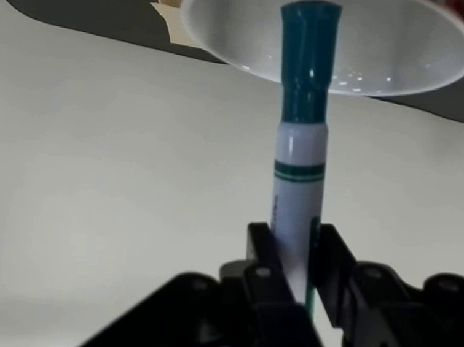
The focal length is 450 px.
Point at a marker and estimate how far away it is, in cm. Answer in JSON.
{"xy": [310, 16], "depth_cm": 13.0}
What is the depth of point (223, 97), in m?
0.621
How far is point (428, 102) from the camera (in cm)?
45.4
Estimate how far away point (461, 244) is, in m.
0.617
